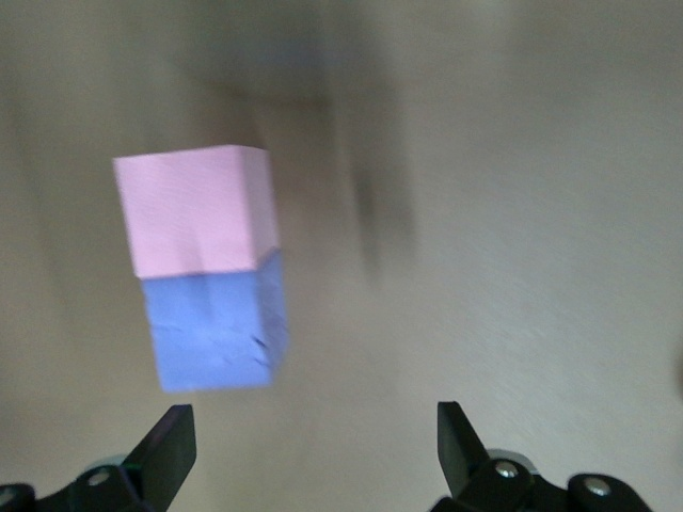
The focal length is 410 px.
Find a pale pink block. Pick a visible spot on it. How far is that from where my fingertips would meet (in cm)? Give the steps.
Where the fingertips would meet: pixel (316, 408), depth ≈ 16.4 cm
Pale pink block: pixel (197, 205), depth ≈ 19.7 cm
Ahead = object depth - fingertip depth = 19.7 - 16.4 = 3.3 cm
Right of the fingertips ≈ -5.9 cm
Down from the fingertips ≈ -8.5 cm
Distance = sqrt(ahead^2 + right^2 + down^2) = sqrt(3.3^2 + (-5.9)^2 + (-8.5)^2) = 10.9 cm
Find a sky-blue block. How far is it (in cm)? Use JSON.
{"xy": [219, 324], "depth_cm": 20.9}
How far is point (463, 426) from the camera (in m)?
0.128
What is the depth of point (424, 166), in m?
0.238
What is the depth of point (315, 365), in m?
0.273
